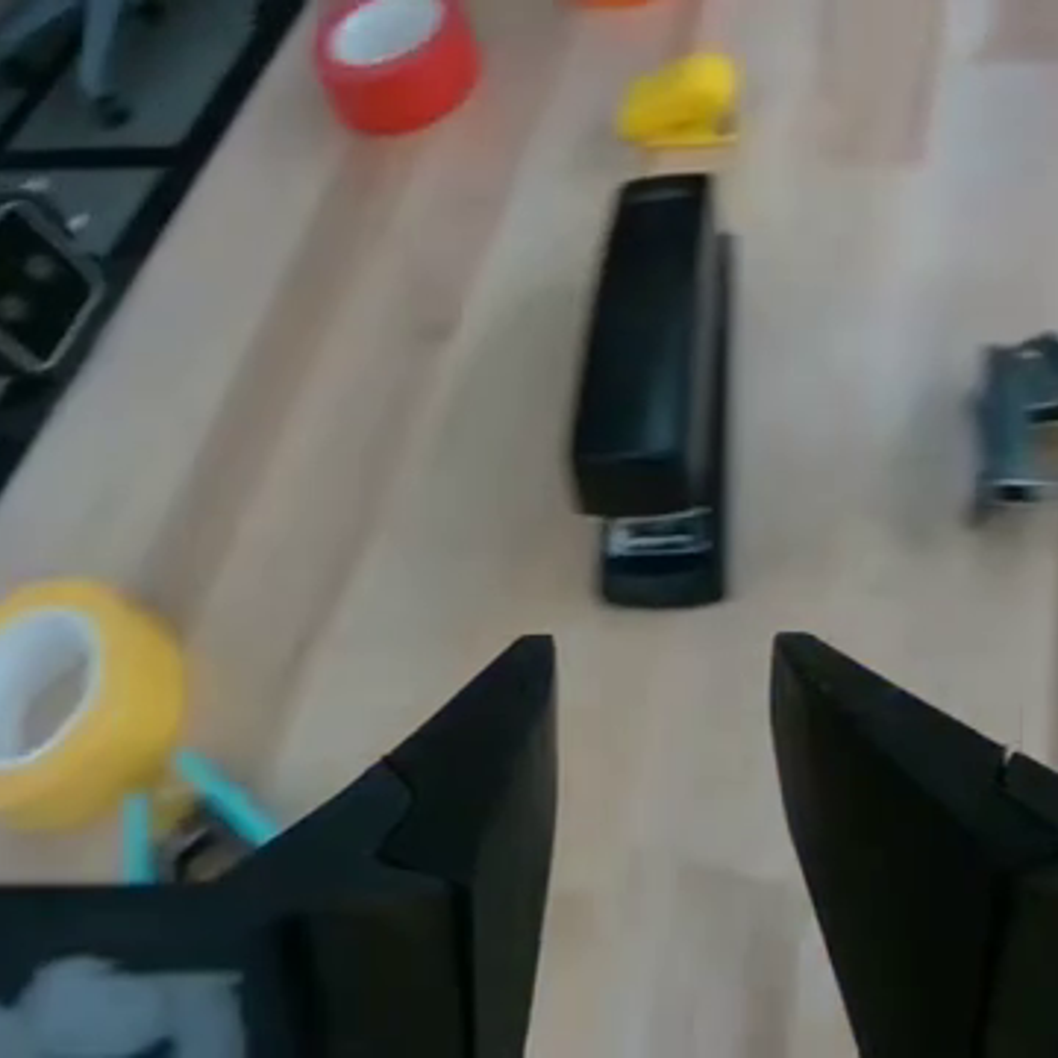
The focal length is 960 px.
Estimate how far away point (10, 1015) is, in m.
0.037
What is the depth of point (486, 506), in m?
0.267
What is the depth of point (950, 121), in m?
0.298
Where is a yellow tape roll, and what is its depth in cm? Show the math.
Pixel: (66, 633)
Edges: (22, 827), (89, 583)
Apparent size = √((89 - 22)² + (827 - 583)²) = 253 px
Real size ≈ 6.3 cm
Depth = focal length × real size / apparent size = 960 × 6.3 / 253 = 23.9 cm
